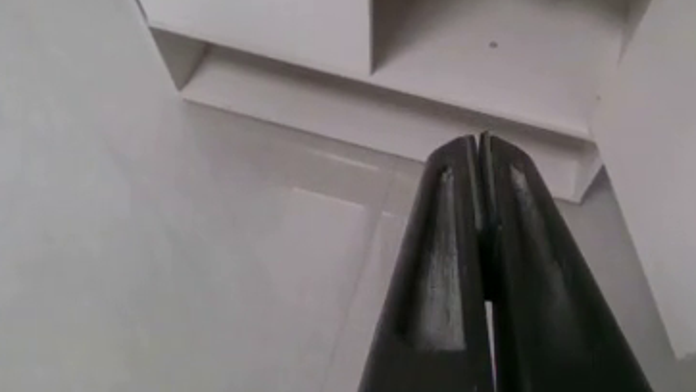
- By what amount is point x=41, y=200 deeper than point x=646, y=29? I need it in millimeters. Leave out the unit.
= 325
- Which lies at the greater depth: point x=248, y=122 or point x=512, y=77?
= point x=248, y=122
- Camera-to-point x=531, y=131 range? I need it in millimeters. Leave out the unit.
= 841
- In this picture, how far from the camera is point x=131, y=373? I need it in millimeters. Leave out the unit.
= 766
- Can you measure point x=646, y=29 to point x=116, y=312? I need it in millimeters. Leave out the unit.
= 669
